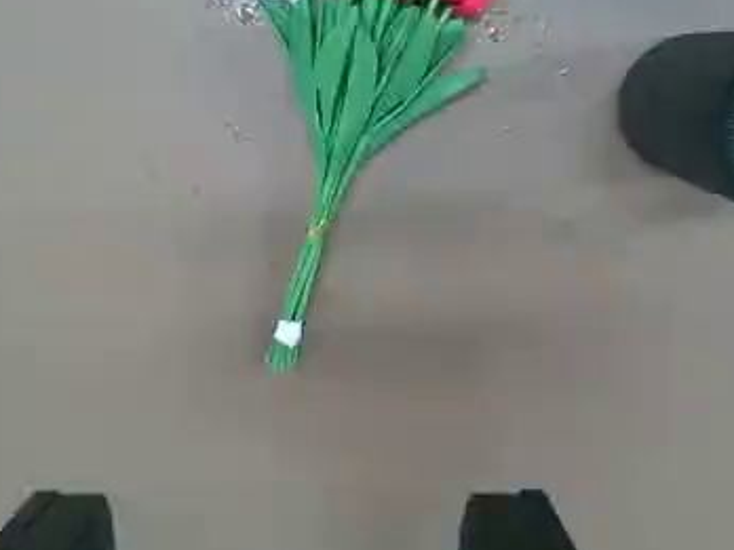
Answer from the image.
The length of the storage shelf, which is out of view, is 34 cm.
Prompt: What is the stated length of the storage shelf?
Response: 34 cm

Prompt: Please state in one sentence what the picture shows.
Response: The picture shows a bundle of what appear to be artificial flowers with green stems and leaves lying on a plain greyish-brown surface, with dark gripper fingers at the bottom edge.

Prompt: How far does the camera sit from the surface at 635,260 (centimetres)? Answer in a sentence.
Response: In camera coordinates, the surface at 635,260 has a depth of 60.6 centimetres.

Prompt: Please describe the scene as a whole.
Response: A bundle of green stems and leaves lies on a smooth greyish-brown surface, with a little red visible at the top edge of the view. A dark, rounded object enters from the upper right, and small specks are scattered near the top. Two dark gripper fingers appear at the bottom corners.

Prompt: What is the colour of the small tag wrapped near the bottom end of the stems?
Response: White

